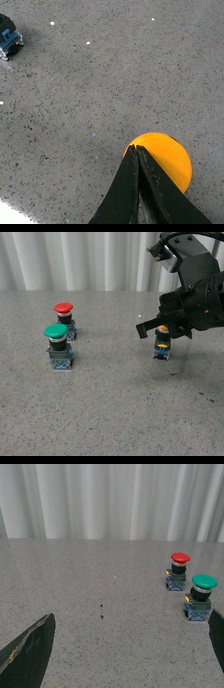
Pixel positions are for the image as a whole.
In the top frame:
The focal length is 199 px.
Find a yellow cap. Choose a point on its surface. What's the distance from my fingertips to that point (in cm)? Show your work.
Where the fingertips would meet: at (128, 151), depth ~ 10.0 cm
Yellow cap: at (167, 160), depth ~ 10.6 cm
Ahead = object depth - fingertip depth = 10.6 - 10.0 = 0.6 cm
Right of the fingertips ~ 2.1 cm
Down from the fingertips ~ 0.6 cm
Distance = sqrt(ahead**2 + right**2 + down**2) = sqrt(0.6**2 + 2.1**2 + 0.6**2) = 2.3 cm
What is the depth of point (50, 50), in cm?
23.4
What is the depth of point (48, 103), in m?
0.202
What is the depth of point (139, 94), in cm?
21.6
